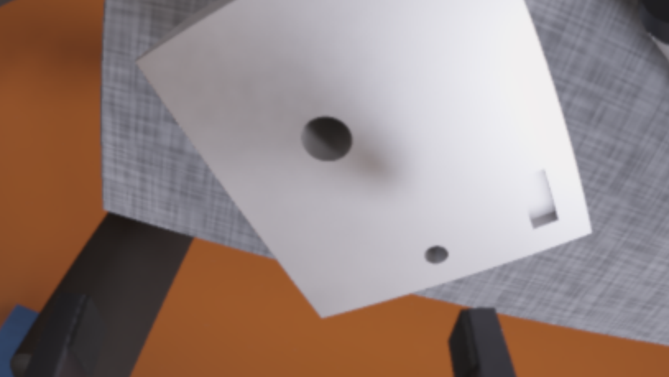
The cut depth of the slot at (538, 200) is 0.5 cm.
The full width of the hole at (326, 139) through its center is 1.5 cm.
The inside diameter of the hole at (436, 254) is 0.8 cm.
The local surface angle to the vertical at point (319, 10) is 90 deg.
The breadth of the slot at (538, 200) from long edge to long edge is 0.9 cm.
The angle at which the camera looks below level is 55 deg.
